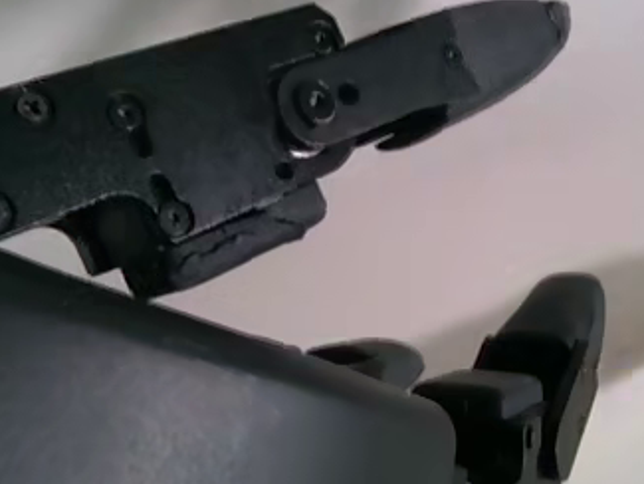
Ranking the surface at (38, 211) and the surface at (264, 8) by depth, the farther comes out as the surface at (264, 8).
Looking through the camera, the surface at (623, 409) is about 31.1 inches away.
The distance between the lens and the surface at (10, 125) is 3.0 inches.
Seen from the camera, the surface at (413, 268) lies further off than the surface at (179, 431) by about 37.6 inches.
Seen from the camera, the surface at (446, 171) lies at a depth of 31.2 inches.
